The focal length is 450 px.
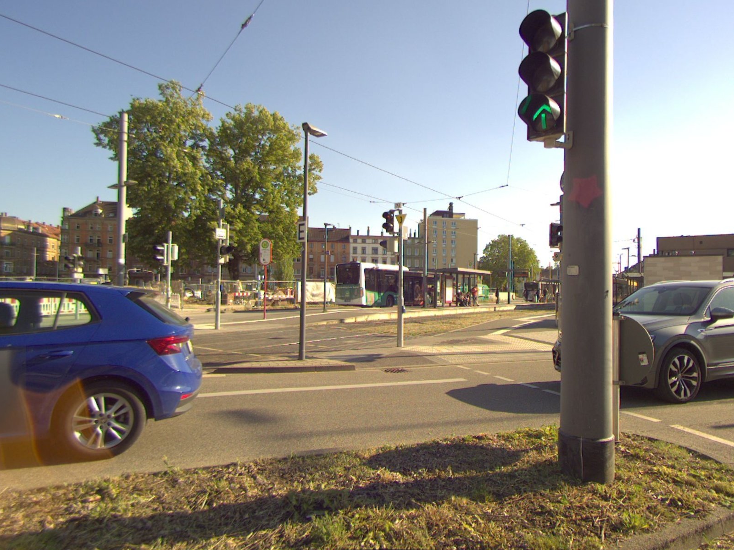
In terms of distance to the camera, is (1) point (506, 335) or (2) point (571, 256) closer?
(2) point (571, 256)

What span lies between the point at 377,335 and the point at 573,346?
11.4 meters

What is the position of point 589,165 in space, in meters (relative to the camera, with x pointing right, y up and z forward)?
(1.55, 0.73, 3.07)

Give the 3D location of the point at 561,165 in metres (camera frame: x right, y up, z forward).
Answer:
(1.39, 0.75, 3.16)

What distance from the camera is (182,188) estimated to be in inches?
1667

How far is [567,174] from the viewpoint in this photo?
3.20 m

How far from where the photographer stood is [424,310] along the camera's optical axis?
89.3ft

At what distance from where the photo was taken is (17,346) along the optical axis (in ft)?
12.0

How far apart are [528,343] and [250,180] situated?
47.5 metres

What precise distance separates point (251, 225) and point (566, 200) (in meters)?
45.0

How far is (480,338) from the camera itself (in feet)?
42.4

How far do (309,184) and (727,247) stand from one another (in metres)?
47.0

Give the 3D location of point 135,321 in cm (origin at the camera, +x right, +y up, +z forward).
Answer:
(-202, -39, 406)

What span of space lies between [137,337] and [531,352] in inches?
355

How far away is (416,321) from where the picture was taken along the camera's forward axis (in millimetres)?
20177

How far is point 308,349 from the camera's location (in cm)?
1087

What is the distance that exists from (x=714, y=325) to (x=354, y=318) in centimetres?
1629

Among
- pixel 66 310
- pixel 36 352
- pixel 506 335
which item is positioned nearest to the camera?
pixel 36 352

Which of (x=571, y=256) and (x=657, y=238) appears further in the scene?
(x=657, y=238)

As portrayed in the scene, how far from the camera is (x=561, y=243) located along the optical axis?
3212 millimetres

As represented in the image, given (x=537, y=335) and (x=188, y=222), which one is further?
(x=188, y=222)

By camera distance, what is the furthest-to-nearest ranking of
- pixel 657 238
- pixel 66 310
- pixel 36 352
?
pixel 657 238, pixel 66 310, pixel 36 352

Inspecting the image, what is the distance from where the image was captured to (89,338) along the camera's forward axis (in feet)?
12.5
